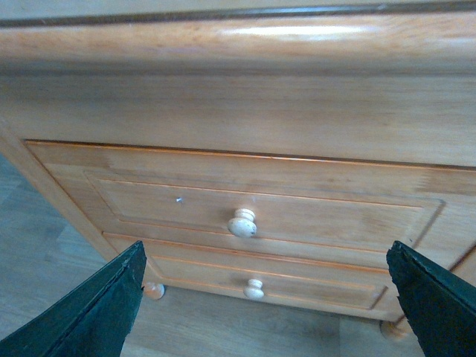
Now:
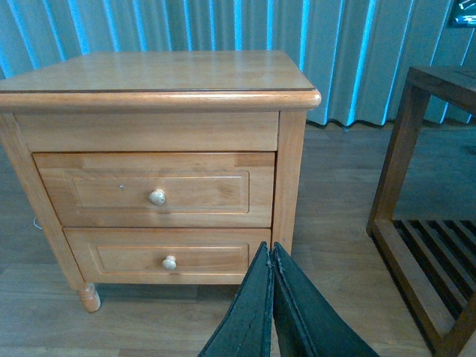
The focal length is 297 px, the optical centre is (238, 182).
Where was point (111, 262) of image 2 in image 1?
[173, 271]
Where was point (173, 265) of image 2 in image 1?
[259, 295]
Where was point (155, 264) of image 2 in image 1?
[232, 282]
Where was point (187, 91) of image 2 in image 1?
[350, 14]
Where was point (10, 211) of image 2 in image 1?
hidden
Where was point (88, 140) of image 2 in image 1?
[108, 125]
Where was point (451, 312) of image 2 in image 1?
out of view
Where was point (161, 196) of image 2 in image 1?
[249, 228]
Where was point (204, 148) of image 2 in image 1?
[355, 154]
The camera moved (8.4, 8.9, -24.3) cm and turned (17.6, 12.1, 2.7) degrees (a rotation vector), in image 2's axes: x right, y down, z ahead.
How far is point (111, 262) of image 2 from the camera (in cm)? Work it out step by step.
Same point in image 1: (173, 271)
Lens distortion: small
With the camera's turn undone = (173, 271) rotated by (-17.6, -12.1, -2.7) degrees = (93, 403)
Parallax in y = 403 - 262 = 141 px
Pixels from centre = 403 - 182 = 221 px
Depth = (focal length * move down - pixels from centre * move ahead) / parallax = (297 * 8.9 - 221 * (-24.3)) / 141 = (2643.3 - (-5370.3)) / 141 = 8013.6 / 141 = 56.8 cm
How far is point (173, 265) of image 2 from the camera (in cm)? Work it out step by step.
Same point in image 1: (259, 295)
Lens distortion: small
With the camera's turn undone = (259, 295) rotated by (-17.6, -12.1, -2.7) degrees = (202, 419)
Parallax in y = 419 - 265 = 154 px
Pixels from centre = 419 - 182 = 237 px
Depth = (focal length * move down - pixels from centre * move ahead) / parallax = (297 * 8.9 - 237 * (-24.3)) / 154 = (2643.3 - (-5759.1)) / 154 = 8402.4 / 154 = 54.6 cm
